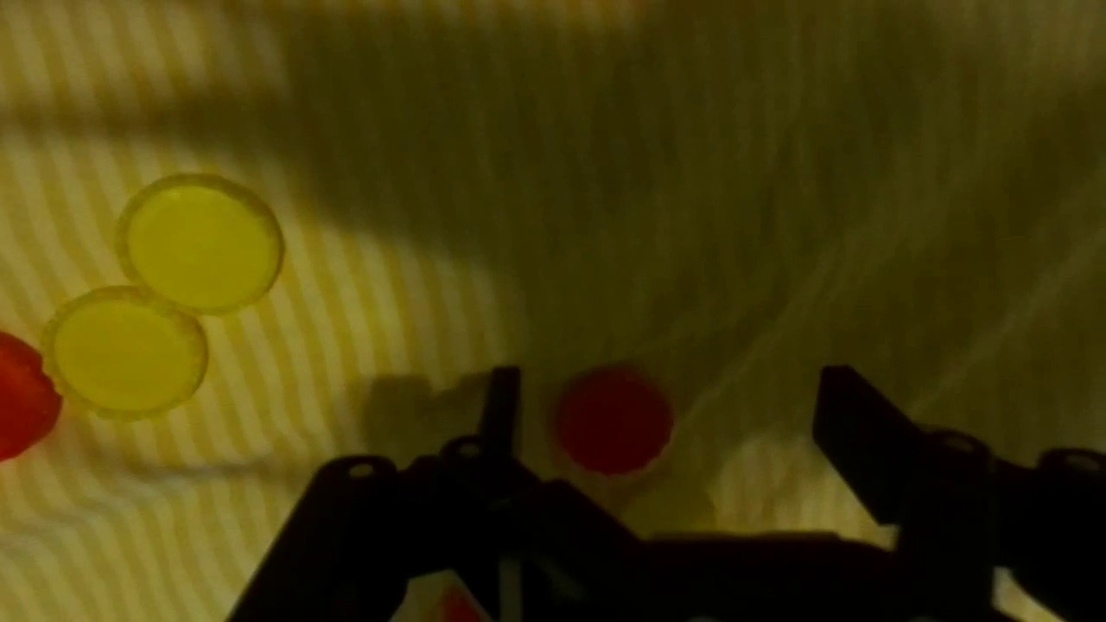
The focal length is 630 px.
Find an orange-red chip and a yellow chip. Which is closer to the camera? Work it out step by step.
Orange-red chip: at (613, 420), depth ≈ 17.3 cm
Yellow chip: at (125, 353), depth ≈ 14.5 cm
Comparison: 14.5 < 17.3
Closer to the camera: yellow chip
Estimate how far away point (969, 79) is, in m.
0.160
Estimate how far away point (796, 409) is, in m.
0.186
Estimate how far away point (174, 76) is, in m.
0.135
